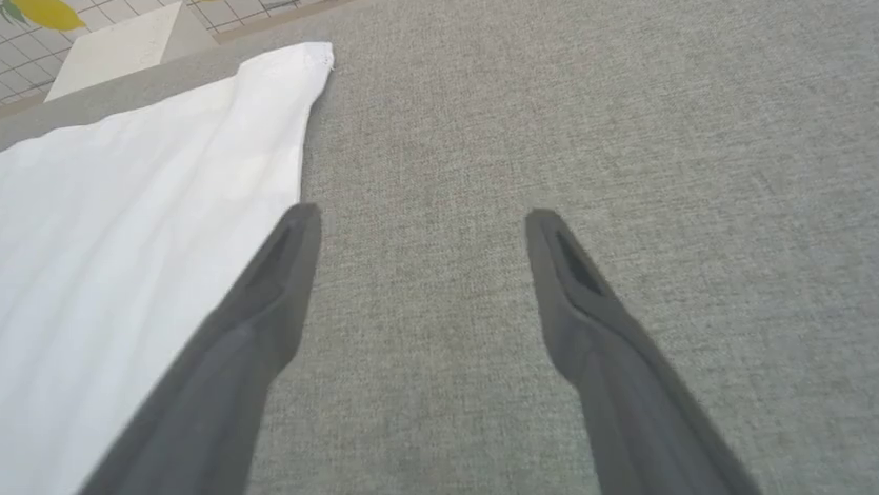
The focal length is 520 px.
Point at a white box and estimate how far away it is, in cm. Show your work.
Pixel: (124, 48)
Endpoints: (60, 69), (201, 22)
Size in pixels = √((201 − 60)² + (69 − 22)²) = 149 px
Real size ≈ 24.5 cm
Distance = focal length × real size / size in pixels = 520 × 24.5 / 149 = 85.5 cm
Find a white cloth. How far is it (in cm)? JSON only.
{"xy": [46, 271], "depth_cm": 22.0}
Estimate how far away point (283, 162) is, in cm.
20.4
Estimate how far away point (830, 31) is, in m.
0.169
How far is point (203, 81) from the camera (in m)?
0.282
